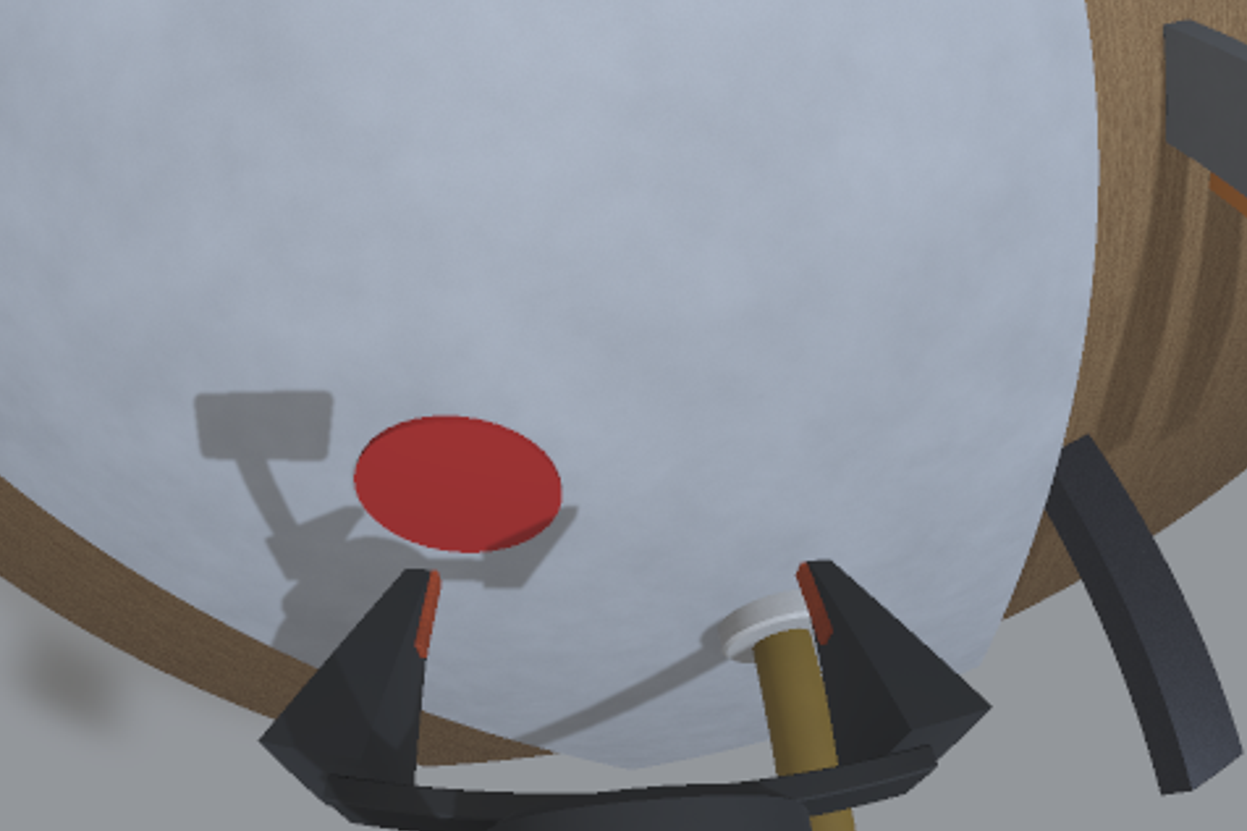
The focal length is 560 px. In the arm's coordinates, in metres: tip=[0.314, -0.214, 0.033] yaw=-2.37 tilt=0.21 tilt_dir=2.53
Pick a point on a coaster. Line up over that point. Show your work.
Coaster: pixel (457, 483)
Going straight down, the gripper lands at: (598, 357)
Offset right in the picture ≈ -0.061 m
Offset up in the picture ≈ -0.065 m
Picture right, in the arm's axes = (cos(yaw), sin(yaw)) = (cos(-2.37), sin(-2.37)) = (-0.717, -0.697)
Picture up, in the arm's axes = (-sin(yaw), cos(yaw)) = (0.697, -0.717)
Move = offset right × picture right + offset up × picture up = -0.061 × (-0.717, -0.697) + (-0.065) × (0.697, -0.717) = (-0.002, 0.089) m
New position = tip + move = (0.314, -0.214) + (-0.002, 0.089) = (0.312, -0.125) m
Distance to move = √((-0.002)² + 0.089²) = 0.089 m
Already lined up (within 0.02 m)? 0.089 ≥ 0.02, so no
